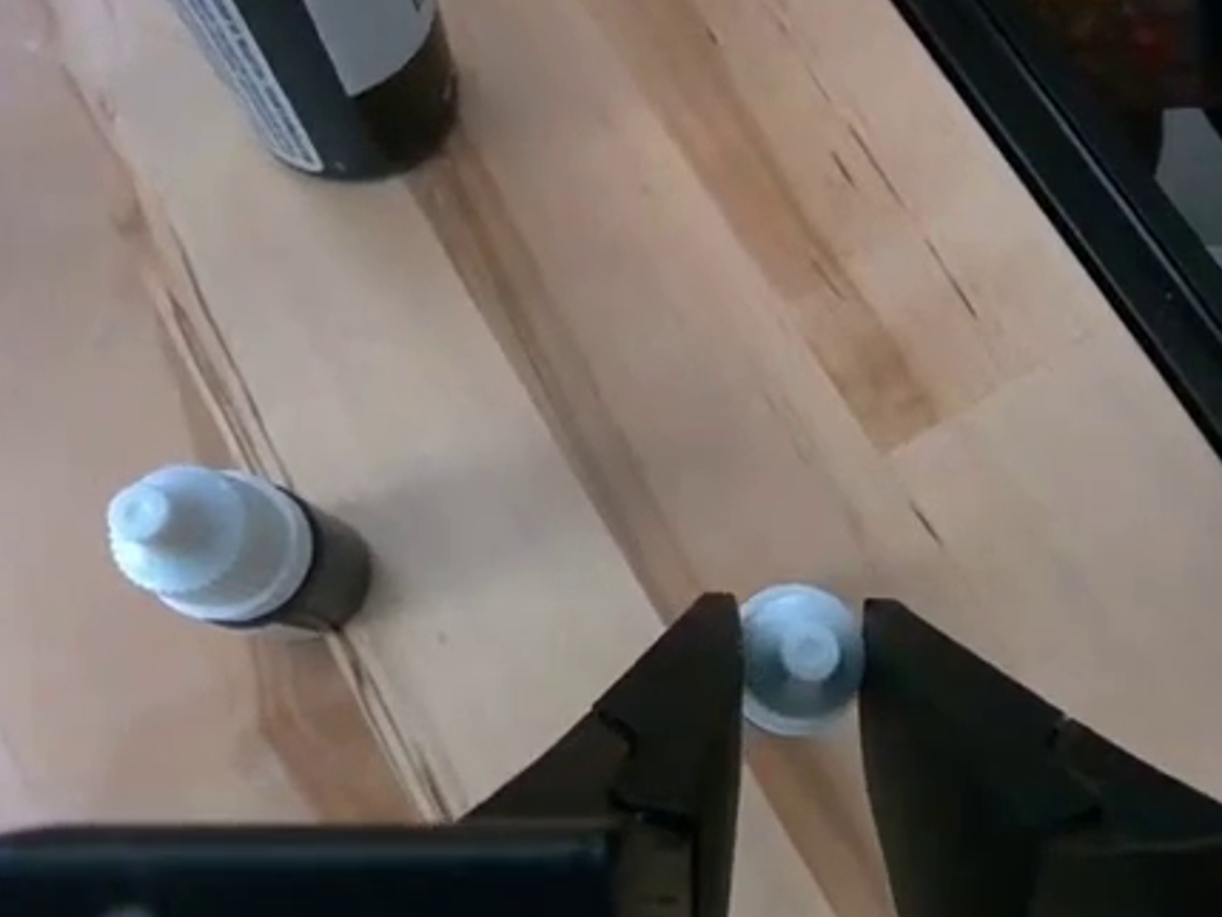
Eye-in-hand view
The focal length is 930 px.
### Determine whether the white dropper cap near (209, 533) is narrower than 5.1 centimetres. (yes/no)
Yes

### Where along the depth axis is the white dropper cap near (209, 533), counting from the camera (centimetres)? Round it. Write numbers in words.
Ten centimetres

